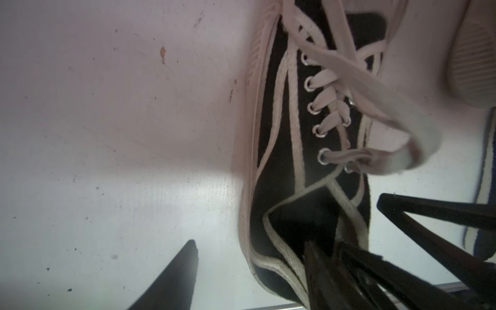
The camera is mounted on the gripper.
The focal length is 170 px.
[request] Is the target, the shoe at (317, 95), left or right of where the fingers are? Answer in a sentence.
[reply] From the hand's current position, the shoe at (317, 95) is to the right.
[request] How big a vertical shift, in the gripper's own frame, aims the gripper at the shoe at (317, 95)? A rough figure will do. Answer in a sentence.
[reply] In the eye-in-hand camera, the up/down gap between the gripper's aim and the shoe at (317, 95) is 0.07 m up.
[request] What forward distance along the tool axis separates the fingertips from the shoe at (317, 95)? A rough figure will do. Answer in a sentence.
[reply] For the fingertips to be even with the shoe at (317, 95), the arm must advance 0.05 m.
